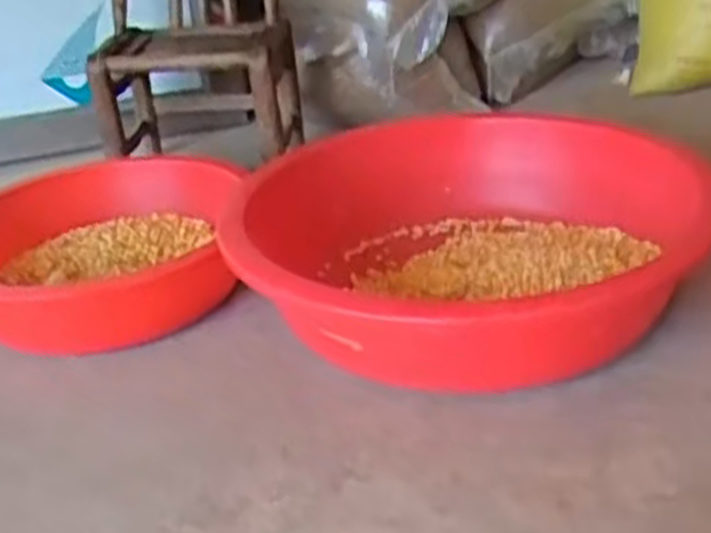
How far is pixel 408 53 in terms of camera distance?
1852mm

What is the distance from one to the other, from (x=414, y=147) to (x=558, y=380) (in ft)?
1.675

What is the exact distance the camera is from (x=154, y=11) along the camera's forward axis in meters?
1.878

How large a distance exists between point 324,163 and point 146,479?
57.5 centimetres

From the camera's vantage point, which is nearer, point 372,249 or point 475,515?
point 475,515

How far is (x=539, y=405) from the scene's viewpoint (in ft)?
3.783

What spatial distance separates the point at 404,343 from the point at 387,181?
48.2cm

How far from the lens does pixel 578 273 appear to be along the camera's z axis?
4.322 feet

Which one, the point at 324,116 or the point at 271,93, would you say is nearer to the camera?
the point at 271,93

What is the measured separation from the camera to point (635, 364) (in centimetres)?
117.8

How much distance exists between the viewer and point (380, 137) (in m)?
1.486

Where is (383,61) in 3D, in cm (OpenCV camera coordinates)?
(5.4, -39.6, 187.2)

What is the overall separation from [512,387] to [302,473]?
275 mm

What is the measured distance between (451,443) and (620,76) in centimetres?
144.0

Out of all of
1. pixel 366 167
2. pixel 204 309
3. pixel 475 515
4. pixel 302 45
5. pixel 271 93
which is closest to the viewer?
pixel 475 515

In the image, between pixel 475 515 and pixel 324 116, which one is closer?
pixel 475 515

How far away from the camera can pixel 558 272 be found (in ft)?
4.309

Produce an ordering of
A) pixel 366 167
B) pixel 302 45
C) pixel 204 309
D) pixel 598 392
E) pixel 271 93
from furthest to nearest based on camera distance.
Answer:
pixel 302 45, pixel 271 93, pixel 366 167, pixel 204 309, pixel 598 392

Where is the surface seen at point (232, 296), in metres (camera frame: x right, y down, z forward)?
(-0.175, 0.043, 1.382)

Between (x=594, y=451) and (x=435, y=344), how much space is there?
0.221 meters

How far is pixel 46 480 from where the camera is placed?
1.101 metres

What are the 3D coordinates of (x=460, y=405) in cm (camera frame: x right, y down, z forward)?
(12.8, 16.9, 117.2)

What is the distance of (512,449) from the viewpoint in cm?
111.9
